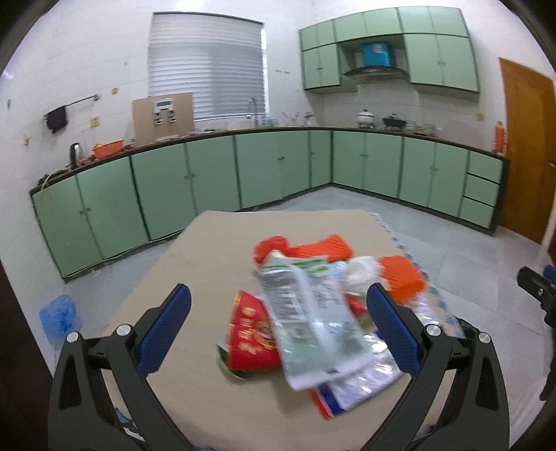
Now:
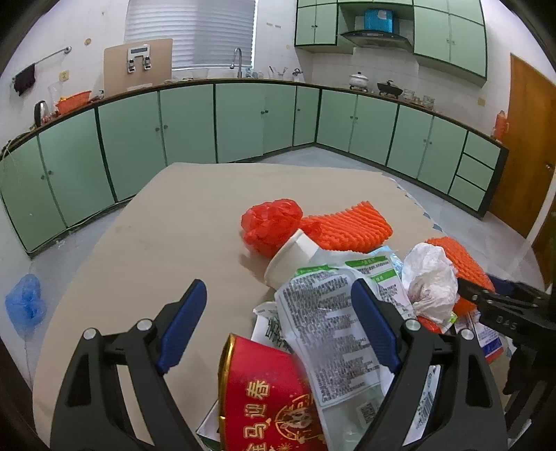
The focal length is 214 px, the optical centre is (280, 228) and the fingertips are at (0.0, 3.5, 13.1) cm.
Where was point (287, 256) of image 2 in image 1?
[266, 263]
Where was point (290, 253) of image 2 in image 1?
[268, 261]
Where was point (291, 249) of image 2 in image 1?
[269, 260]
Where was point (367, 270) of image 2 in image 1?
[306, 267]
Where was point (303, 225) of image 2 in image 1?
[287, 250]
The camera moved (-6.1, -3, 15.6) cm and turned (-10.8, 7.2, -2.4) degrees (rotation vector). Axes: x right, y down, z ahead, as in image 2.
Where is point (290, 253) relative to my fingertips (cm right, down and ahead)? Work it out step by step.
Match in image 1: (268, 261)
Lens distortion: small
With the camera's turn undone = (268, 261) rotated by (10.8, -7.2, 2.4) degrees = (240, 219)
Disparity in x = 240 - 290 = -50 px
Pixels from centre = 240 - 280 = -40 px
Depth = (focal length * move right - pixels from centre * move ahead) / disparity = (214 * (-6.1) - (-40) * 15.6) / (-50) = (-1305.4 - (-624)) / (-50) = -681.4 / (-50) = 13.6 cm
Right of the camera = (x - centre x) * depth / focal length = (290 - 280) * 13.6 / 214 = 0.6 cm
Down from the camera = (y - centre y) * depth / focal length = (253 - 228) * 13.6 / 214 = 1.6 cm
Offset = (right, down, depth) - fingertips = (0.6, 1.6, 13.6) - (0.0, 3.5, 13.1) = (0.6, -1.9, 0.5) cm
Between the fingers? maybe
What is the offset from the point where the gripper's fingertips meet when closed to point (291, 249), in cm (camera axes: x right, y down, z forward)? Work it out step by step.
Match in image 1: (269, 260)
Lens distortion: small
With the camera's turn undone = (269, 260) rotated by (10.8, -7.2, 2.4) degrees = (241, 218)
Disparity in x = 241 - 291 = -50 px
Pixels from centre = 241 - 280 = -39 px
Depth = (focal length * move right - pixels from centre * move ahead) / disparity = (214 * (-6.1) - (-39) * 15.6) / (-50) = (-1305.4 - (-608.4)) / (-50) = -697 / (-50) = 13.9 cm
Right of the camera = (x - centre x) * depth / focal length = (291 - 280) * 13.9 / 214 = 0.7 cm
Down from the camera = (y - centre y) * depth / focal length = (249 - 228) * 13.9 / 214 = 1.4 cm
Offset = (right, down, depth) - fingertips = (0.7, 1.4, 13.9) - (0.0, 3.5, 13.1) = (0.7, -2.1, 0.8) cm
Between the fingers? maybe
